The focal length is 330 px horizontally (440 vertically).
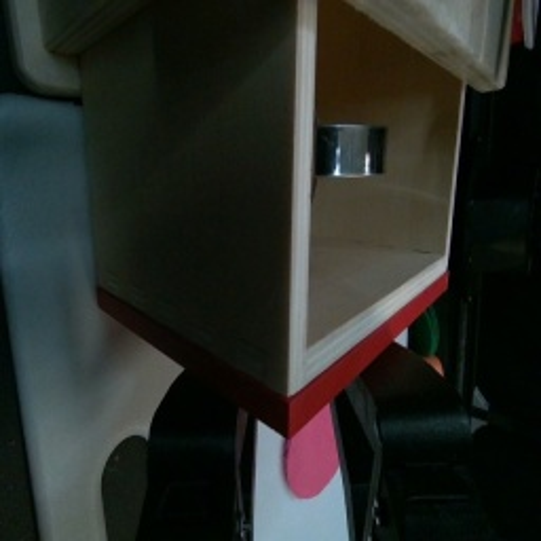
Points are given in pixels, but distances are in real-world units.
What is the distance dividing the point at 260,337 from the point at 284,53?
39 millimetres

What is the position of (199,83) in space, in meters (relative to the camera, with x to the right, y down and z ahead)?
(-0.015, -0.030, 0.070)

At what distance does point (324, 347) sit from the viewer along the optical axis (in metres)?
0.072

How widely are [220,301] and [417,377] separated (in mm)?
50

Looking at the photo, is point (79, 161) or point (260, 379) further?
point (79, 161)

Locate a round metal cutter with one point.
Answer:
(351, 151)

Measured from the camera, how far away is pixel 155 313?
0.091 meters

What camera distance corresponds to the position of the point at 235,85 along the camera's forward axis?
0.063m

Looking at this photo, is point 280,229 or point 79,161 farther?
point 79,161

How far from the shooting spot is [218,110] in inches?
2.65

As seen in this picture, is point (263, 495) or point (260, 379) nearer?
point (260, 379)

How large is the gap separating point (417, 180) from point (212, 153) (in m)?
0.086

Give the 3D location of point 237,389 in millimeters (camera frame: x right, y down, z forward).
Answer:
(-7, 20, 73)

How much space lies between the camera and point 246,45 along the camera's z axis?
0.200ft

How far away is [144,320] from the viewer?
0.095 meters

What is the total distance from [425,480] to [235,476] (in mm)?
40

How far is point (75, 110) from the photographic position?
110 millimetres

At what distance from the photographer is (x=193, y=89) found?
71 millimetres
